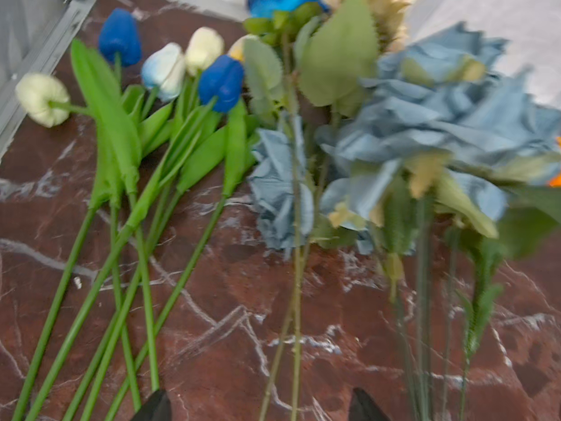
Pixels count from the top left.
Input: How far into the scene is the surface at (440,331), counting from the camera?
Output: 10.0 inches
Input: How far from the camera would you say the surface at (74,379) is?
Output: 7.5 inches
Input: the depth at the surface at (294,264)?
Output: 9.7 inches
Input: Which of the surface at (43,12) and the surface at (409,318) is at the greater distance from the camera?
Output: the surface at (43,12)
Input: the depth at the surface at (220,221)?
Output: 10.0 inches
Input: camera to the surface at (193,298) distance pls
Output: 8.9 inches
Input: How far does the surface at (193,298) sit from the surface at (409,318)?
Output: 6.9 inches
